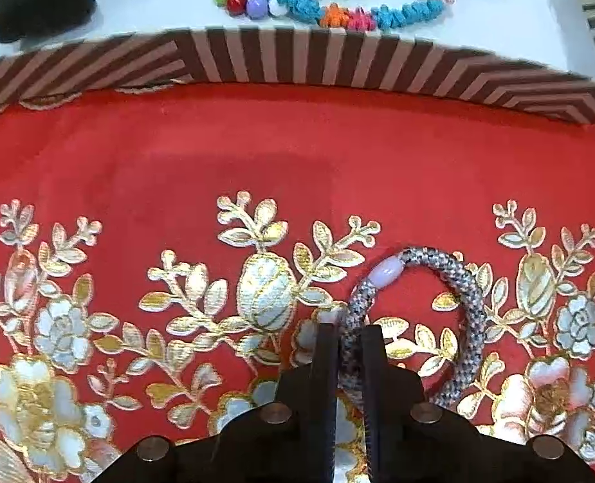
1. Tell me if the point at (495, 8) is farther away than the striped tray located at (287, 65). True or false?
true
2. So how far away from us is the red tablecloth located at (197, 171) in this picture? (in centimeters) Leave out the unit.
14.2
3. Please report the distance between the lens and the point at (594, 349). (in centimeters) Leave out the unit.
13.0
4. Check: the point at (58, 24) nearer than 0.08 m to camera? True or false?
false
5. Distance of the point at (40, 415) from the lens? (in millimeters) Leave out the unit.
124
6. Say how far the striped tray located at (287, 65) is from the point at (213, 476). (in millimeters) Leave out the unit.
126
